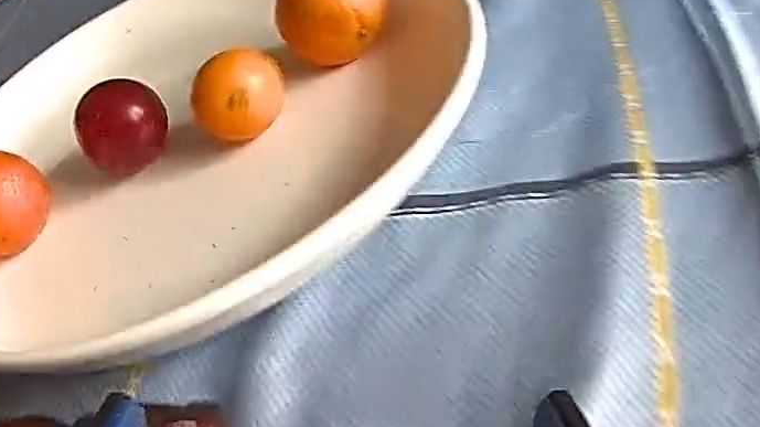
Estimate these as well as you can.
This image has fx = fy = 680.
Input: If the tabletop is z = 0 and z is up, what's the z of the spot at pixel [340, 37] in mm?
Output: 23 millimetres.
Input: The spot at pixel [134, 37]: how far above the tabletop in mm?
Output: 18 millimetres.
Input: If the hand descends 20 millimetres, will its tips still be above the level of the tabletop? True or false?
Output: True.
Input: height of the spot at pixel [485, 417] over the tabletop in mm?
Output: 0 millimetres.
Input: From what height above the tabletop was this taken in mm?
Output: 152 millimetres.
